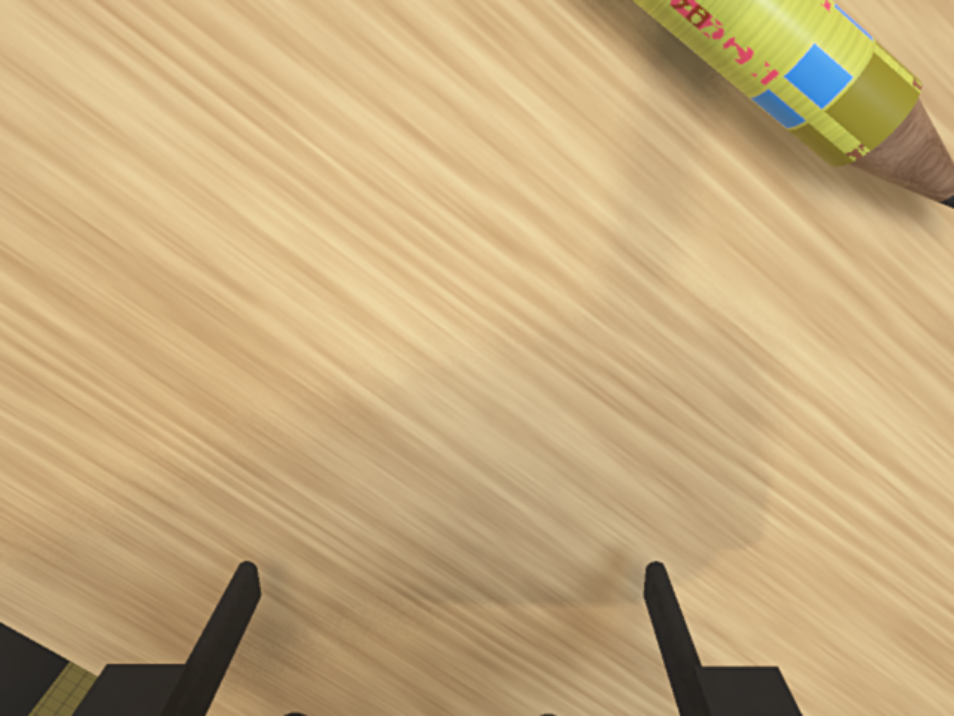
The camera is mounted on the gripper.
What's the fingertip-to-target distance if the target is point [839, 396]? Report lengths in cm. 9.6 centimeters
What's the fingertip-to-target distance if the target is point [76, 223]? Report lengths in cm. 11.1 centimeters
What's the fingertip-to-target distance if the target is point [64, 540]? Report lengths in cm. 9.9 centimeters
